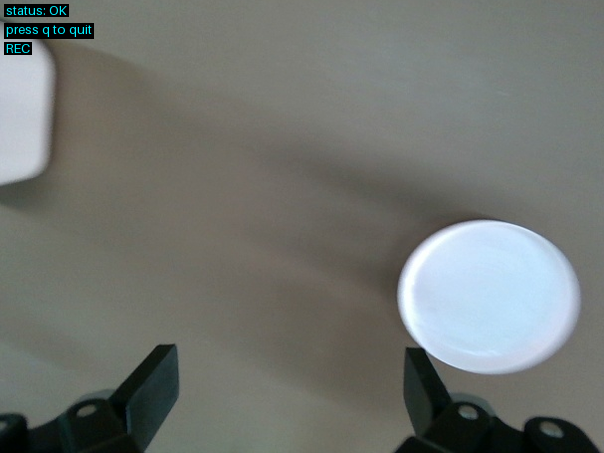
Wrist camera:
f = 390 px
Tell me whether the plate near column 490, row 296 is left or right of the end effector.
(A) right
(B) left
A
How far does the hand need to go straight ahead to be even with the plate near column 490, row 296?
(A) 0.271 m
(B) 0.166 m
A
